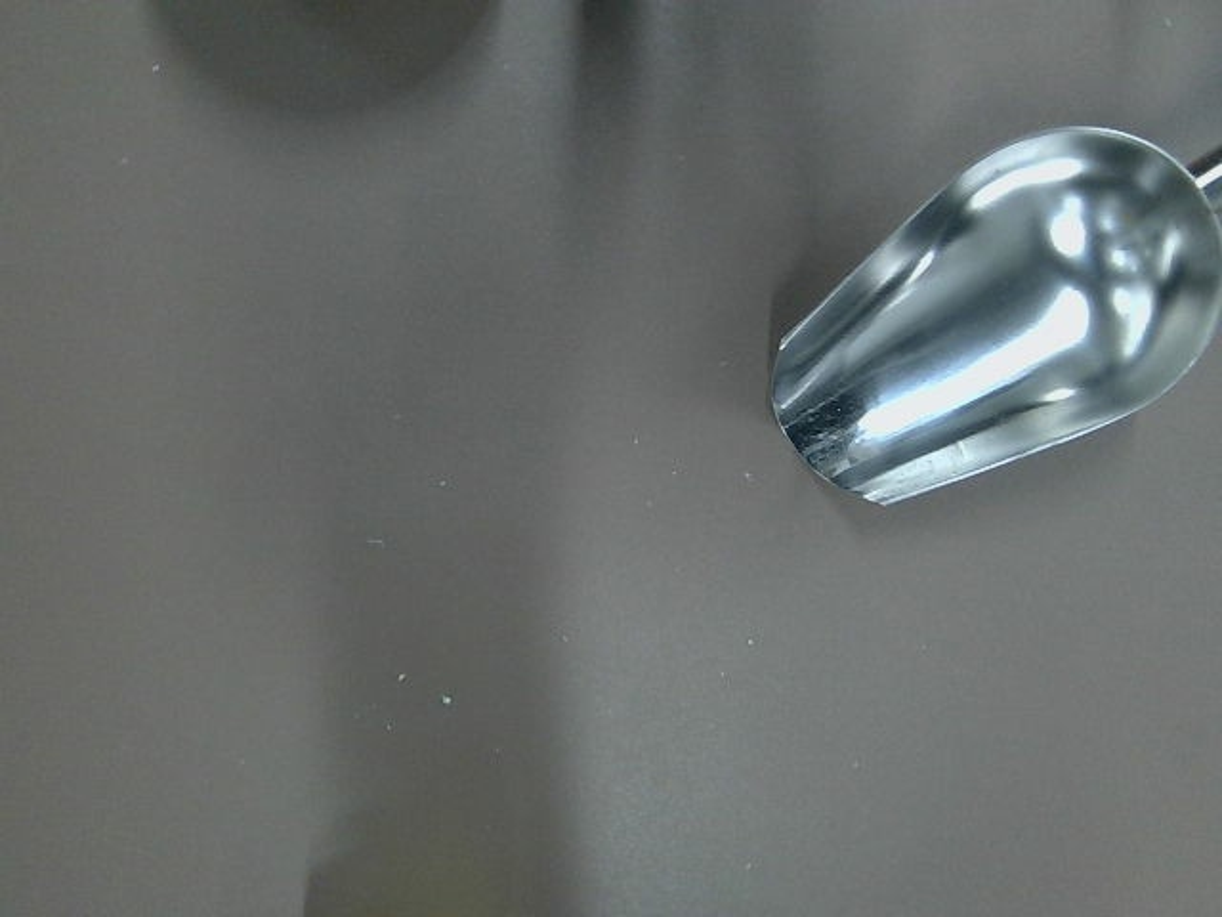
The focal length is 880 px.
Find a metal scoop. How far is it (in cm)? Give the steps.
Position in the image: (1045, 297)
Edges: (947, 185), (1073, 436)
Size in pixels = √((1073 − 947)² + (436 − 185)²) = 281 px
Real size ≈ 9.6 cm
Distance = focal length × real size / size in pixels = 880 × 9.6 / 281 = 30.1 cm
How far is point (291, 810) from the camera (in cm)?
33.8
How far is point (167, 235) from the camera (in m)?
0.331
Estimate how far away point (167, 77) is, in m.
0.329
